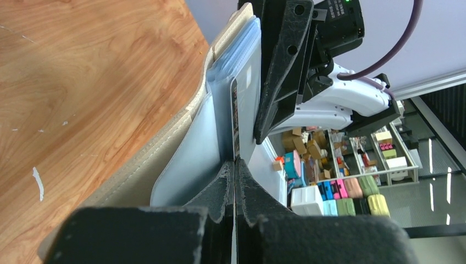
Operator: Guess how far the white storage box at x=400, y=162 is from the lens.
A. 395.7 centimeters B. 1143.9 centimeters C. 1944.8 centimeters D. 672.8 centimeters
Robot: A.
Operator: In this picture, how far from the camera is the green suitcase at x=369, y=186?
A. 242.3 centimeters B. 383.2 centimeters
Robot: B.
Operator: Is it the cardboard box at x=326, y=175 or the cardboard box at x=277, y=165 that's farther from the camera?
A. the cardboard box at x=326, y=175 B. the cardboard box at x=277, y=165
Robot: A.
